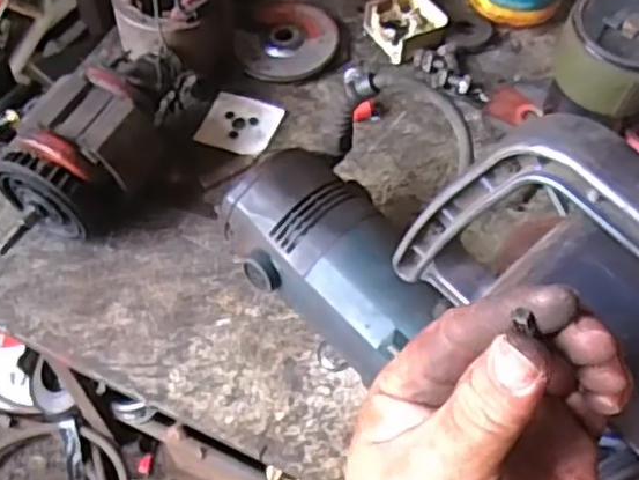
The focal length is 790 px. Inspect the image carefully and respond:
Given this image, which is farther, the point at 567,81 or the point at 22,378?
the point at 22,378

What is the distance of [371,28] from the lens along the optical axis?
68.4 cm

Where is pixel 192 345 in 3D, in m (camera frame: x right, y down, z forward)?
(-0.087, 0.072, 0.543)

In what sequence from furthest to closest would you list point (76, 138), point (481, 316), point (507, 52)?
1. point (507, 52)
2. point (76, 138)
3. point (481, 316)

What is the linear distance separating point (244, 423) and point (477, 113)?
31.7cm

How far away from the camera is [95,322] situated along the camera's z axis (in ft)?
1.799

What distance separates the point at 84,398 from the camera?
724mm

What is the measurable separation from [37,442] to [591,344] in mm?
700

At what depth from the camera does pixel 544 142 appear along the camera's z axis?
12.43 inches

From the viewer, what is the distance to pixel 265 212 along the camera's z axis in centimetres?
48.9

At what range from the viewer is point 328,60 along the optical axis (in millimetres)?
668

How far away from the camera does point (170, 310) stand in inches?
21.86

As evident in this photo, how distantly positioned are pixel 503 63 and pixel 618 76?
0.495ft

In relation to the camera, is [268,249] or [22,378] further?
[22,378]

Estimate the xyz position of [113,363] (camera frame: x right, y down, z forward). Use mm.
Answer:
(-138, 83, 533)

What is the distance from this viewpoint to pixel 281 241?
0.485 metres

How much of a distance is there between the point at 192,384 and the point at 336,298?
12.7 cm

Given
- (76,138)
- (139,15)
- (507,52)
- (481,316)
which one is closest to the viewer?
(481,316)

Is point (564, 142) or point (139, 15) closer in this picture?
point (564, 142)

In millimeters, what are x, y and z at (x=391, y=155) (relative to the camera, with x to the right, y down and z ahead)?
(58, -68, 631)

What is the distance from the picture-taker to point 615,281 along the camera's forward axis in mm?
342

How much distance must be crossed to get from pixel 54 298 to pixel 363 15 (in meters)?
0.359

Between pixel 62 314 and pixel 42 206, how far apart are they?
0.076 m
